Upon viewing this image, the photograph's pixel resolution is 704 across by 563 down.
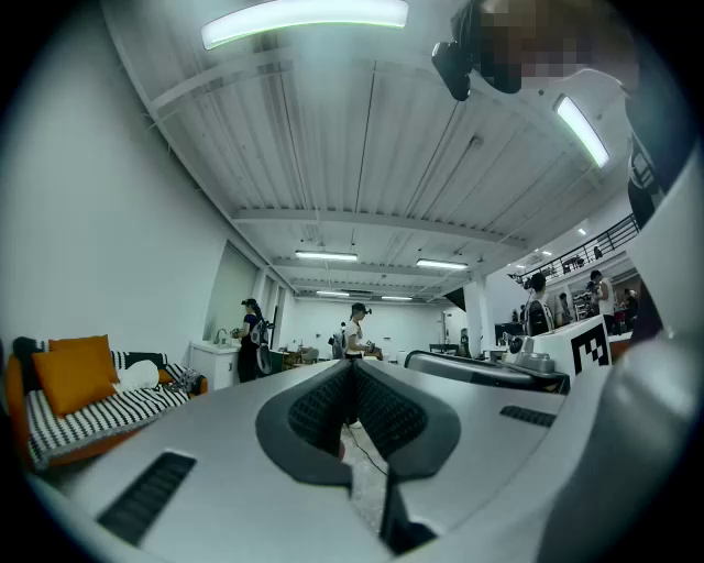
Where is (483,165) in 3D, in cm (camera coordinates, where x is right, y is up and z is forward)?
(156.4, 132.1, 141.5)

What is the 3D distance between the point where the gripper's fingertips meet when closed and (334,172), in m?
2.120

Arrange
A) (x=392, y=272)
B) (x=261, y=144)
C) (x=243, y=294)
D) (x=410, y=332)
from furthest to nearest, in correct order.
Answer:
(x=410, y=332)
(x=392, y=272)
(x=243, y=294)
(x=261, y=144)

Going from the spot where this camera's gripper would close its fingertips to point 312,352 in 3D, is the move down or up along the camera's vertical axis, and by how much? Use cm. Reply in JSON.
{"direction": "down", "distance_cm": 168.3}

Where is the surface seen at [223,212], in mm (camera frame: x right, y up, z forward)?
(-1904, 986, 2074)

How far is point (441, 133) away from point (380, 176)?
83.7 centimetres

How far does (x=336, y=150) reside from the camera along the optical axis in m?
1.497

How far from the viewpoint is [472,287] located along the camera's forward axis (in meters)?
4.507

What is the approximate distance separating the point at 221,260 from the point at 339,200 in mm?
2319

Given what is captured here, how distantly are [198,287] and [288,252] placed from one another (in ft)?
7.095

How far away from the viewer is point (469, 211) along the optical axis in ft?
7.234

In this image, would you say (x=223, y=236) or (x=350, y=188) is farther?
(x=223, y=236)

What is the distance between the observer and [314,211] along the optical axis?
2.383 meters

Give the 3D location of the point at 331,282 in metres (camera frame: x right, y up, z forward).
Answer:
(-0.575, -0.132, 5.203)

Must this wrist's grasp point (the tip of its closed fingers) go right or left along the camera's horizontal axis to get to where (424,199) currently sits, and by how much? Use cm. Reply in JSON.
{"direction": "right", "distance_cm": 103.4}

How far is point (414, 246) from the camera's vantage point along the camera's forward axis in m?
3.373

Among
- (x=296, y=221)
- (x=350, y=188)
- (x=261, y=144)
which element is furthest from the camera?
(x=296, y=221)

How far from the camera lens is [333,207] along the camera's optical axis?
2.366 metres

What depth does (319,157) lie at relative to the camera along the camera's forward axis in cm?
158.3

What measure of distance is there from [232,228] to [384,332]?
15.998 ft

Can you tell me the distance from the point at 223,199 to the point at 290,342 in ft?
10.943

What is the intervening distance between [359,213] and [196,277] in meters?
2.548

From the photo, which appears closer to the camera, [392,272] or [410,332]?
[392,272]

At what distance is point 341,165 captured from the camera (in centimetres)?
168.7

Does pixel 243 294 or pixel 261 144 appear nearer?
pixel 261 144

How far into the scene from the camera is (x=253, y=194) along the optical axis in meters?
2.041

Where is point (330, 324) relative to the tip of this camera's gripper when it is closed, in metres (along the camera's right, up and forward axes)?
(-0.620, -1.438, 5.017)
